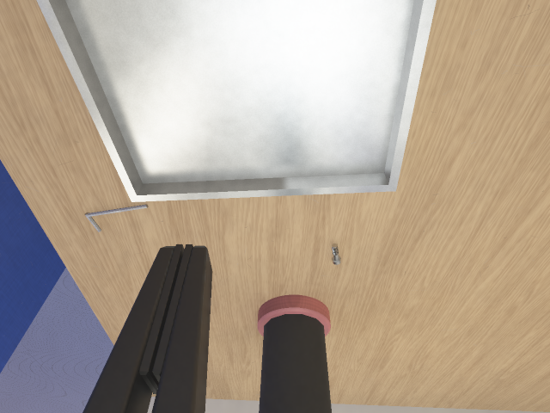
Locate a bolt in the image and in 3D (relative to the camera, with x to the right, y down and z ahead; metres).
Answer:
(335, 254), at (0.060, 0.047, 0.331)

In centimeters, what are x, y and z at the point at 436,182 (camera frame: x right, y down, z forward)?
(13.5, -2.0, 27.9)

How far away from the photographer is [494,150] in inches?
10.11

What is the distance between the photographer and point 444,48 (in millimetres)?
210

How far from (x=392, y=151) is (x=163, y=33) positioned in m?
0.172

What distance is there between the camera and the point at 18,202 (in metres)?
0.691

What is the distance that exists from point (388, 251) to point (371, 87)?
0.578ft

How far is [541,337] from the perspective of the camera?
442 millimetres

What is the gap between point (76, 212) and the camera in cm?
31.2

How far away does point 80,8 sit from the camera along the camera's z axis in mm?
197

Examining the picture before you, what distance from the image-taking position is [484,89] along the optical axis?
0.741 feet

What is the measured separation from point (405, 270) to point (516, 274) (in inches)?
4.68

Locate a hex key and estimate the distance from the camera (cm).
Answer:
(111,212), 30.6 cm

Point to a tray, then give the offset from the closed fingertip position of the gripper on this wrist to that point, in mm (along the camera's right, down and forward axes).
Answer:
(247, 91), offset (6, -93, 132)

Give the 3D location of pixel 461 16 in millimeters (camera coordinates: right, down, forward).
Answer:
(111, -112, 198)

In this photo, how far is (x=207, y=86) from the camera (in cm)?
22.6

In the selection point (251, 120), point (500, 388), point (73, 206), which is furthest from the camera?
point (500, 388)

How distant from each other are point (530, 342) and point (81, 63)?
0.591 metres

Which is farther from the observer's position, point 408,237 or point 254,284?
point 254,284

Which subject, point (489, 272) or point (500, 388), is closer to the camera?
point (489, 272)
